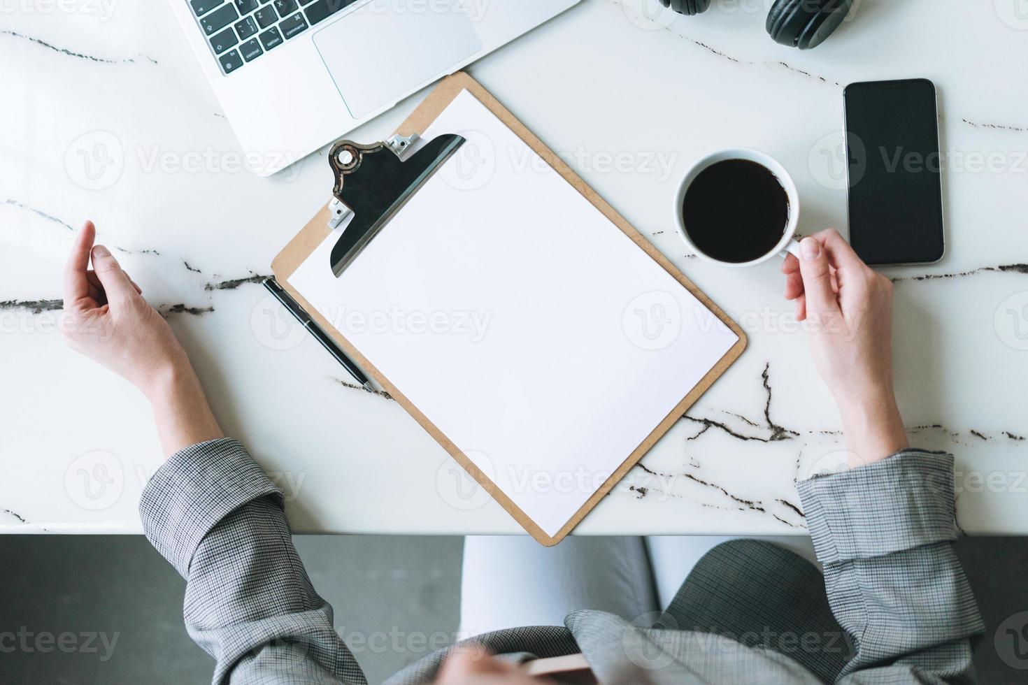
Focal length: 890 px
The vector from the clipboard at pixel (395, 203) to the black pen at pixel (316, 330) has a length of 12 centimeters.
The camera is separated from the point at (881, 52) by 71 centimeters.
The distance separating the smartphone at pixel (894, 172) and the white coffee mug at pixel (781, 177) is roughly 10 centimeters.
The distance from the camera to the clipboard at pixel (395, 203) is 73 centimeters.
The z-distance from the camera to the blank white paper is 72 centimeters.
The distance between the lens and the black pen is 73 centimeters.
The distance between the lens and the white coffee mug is 67 centimeters.
